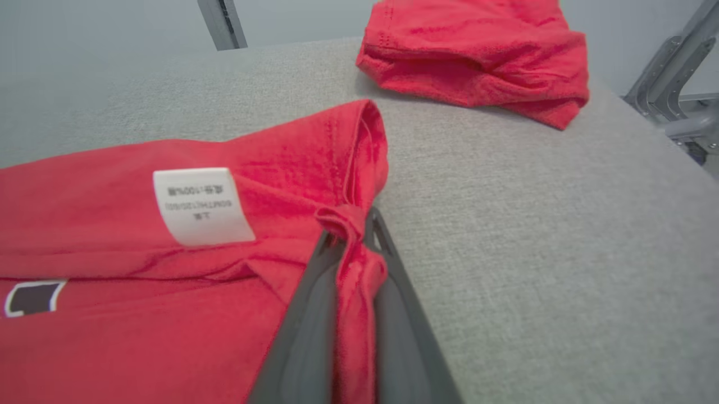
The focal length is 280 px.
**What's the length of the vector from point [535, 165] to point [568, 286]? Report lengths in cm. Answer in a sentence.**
Taking depth into account, point [535, 165] and point [568, 286] are 8 cm apart.

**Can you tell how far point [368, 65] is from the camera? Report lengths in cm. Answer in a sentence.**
The depth of point [368, 65] is 19 cm.

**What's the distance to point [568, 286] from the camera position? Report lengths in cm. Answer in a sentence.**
From the lens, point [568, 286] is about 12 cm away.

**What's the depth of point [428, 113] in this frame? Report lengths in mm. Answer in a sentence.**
Relative to the camera, point [428, 113] sits at a depth of 197 mm.

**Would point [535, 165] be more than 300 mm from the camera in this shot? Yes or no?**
no

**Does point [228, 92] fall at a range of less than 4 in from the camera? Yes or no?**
no

